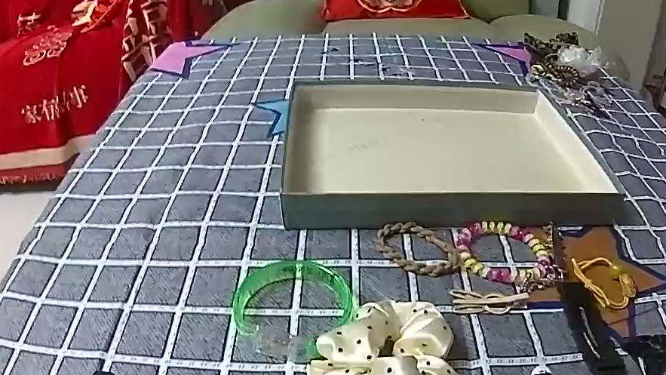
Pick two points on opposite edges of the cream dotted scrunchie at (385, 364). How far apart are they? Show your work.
True span ≈ 7.8 cm
Edge pixels: (307, 369), (452, 369)
Span in the image = 452 - 307 = 145 px
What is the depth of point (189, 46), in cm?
70.9
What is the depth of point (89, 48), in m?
1.091
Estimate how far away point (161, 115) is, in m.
0.517
